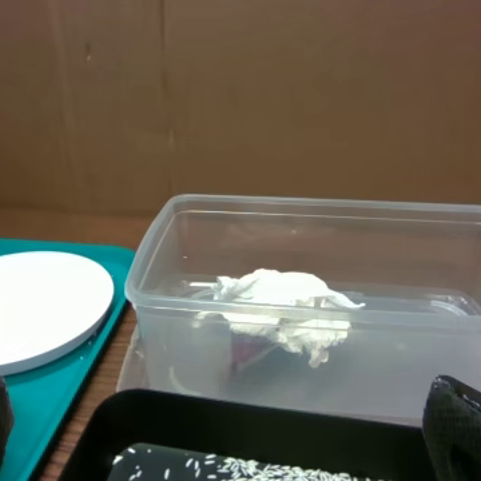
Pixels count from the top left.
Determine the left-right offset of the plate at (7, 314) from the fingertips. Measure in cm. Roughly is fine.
Left 20cm
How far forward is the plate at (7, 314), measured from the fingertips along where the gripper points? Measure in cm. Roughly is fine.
27cm
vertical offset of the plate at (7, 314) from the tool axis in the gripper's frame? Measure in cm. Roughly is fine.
Down 17cm
